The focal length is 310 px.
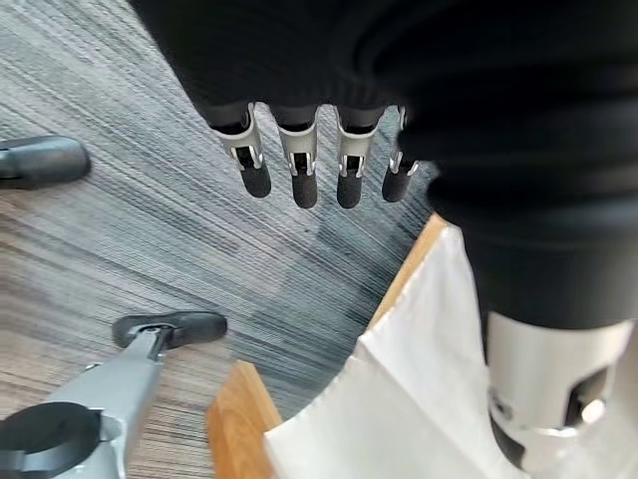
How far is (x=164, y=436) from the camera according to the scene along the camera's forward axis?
594 millimetres

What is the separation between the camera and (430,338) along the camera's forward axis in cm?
34.3

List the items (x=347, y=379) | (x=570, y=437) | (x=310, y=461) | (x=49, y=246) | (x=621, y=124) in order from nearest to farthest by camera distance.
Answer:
(x=621, y=124)
(x=570, y=437)
(x=310, y=461)
(x=347, y=379)
(x=49, y=246)

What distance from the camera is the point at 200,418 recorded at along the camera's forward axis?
61.6 centimetres

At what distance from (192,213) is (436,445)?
18.48 inches

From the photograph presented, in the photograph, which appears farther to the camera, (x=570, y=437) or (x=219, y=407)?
(x=219, y=407)

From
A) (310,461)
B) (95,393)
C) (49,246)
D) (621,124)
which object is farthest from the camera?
(49,246)

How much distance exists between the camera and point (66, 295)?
48.1cm

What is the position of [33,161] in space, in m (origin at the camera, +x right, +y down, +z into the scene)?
(-0.376, -0.123, 0.399)

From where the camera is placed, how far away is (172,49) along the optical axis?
0.214 feet

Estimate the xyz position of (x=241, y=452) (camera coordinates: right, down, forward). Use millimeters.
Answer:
(-129, 298, 477)

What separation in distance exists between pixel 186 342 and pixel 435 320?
1.387 ft

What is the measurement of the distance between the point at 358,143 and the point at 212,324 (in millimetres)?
502

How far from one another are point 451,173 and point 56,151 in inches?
21.07

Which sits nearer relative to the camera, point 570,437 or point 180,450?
point 570,437

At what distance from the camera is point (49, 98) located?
417mm

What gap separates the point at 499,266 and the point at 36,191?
587 millimetres

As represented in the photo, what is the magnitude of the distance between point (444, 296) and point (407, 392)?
0.111 m

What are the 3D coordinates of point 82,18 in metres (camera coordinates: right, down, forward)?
(-0.323, -0.316, 0.408)

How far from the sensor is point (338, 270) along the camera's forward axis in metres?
0.661

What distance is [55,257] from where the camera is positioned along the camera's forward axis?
46.4 cm

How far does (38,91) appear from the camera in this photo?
1.348 ft

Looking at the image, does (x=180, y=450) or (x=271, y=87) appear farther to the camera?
(x=180, y=450)
